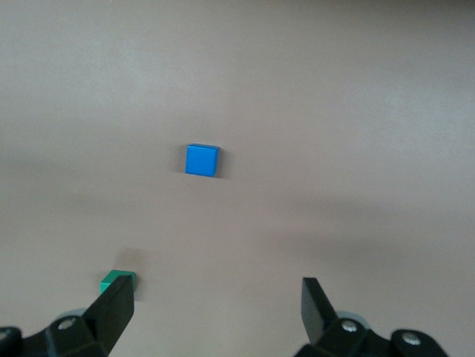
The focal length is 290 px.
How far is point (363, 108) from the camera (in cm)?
52.2
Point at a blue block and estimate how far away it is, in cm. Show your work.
Pixel: (202, 156)
Endpoints: (187, 158), (217, 162)
Span in pixels = sqrt((217 - 187)^2 + (162 - 158)^2) = 30 px
Real span: about 5.4 cm
Distance = focal length * real span / span in pixels = 290 * 5.4 / 30 = 52.2 cm
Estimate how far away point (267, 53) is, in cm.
50.8
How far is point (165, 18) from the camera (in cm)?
50.0
